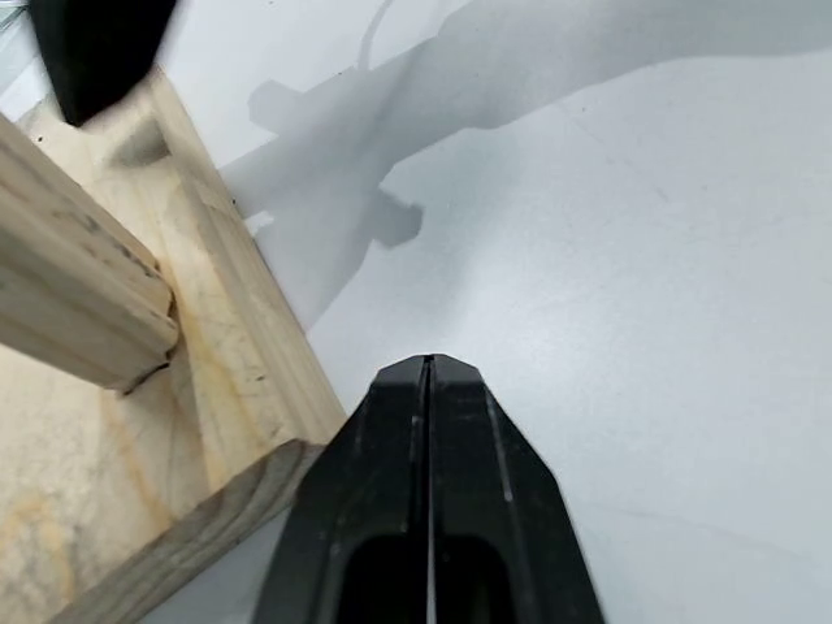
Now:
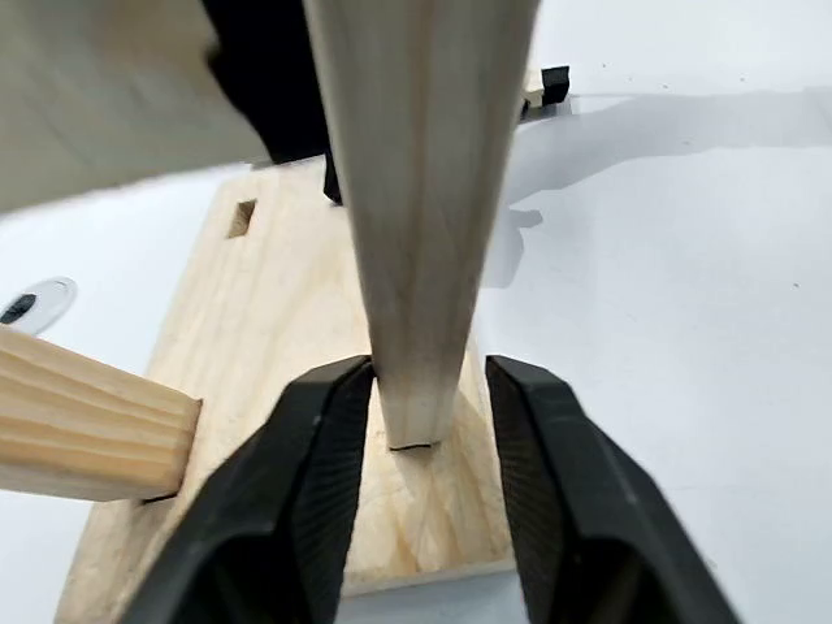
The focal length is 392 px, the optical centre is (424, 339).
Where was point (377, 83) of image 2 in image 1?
moved
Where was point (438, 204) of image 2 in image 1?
moved
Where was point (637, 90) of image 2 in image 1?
out of view
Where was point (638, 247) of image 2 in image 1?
[721, 69]
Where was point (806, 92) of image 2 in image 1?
out of view
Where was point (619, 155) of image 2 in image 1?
out of view
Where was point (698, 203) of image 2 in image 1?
out of view
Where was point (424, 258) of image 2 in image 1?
moved
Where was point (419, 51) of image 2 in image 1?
moved
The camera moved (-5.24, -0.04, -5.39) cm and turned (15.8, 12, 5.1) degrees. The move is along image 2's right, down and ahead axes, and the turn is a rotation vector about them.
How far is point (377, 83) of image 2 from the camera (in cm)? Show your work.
Match in image 1: it moved, so can't triangulate
Depth by eye: about 4.5 cm
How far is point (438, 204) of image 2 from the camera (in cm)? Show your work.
Match in image 1: it moved, so can't triangulate
Depth by eye: about 5.7 cm
